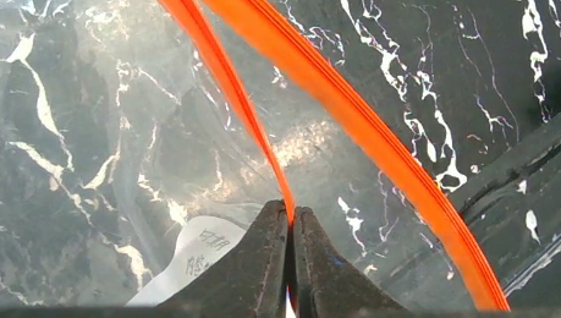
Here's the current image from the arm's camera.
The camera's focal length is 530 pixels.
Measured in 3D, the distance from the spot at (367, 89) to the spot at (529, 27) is 16.4 cm.
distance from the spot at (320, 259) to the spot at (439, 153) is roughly 29.7 cm
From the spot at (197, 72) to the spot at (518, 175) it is 26.7 cm.
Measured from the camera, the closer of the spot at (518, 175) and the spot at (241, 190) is the spot at (241, 190).
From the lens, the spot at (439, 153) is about 37.6 cm away.
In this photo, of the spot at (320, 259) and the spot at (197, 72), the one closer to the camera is the spot at (320, 259).
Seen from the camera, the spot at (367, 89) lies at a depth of 35.0 cm.
